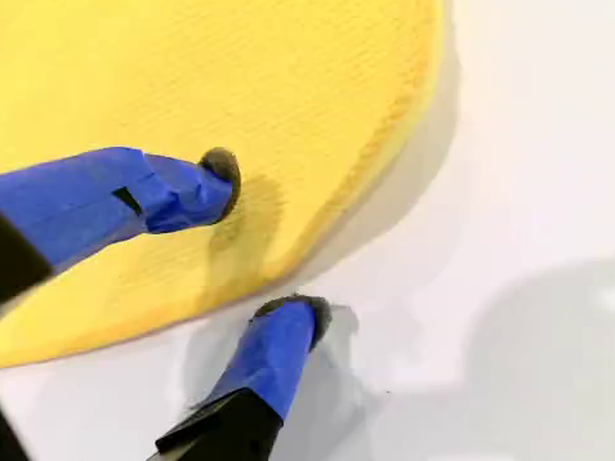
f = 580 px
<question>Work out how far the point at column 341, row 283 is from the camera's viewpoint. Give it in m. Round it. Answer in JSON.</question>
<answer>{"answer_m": 0.15}</answer>
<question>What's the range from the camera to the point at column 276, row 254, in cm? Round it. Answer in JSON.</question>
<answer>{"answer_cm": 15}</answer>
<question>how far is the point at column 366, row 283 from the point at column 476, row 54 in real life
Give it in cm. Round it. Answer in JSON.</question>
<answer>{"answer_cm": 6}</answer>
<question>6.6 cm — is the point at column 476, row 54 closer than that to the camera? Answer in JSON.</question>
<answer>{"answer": false}</answer>
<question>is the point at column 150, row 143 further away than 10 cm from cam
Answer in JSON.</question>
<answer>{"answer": true}</answer>
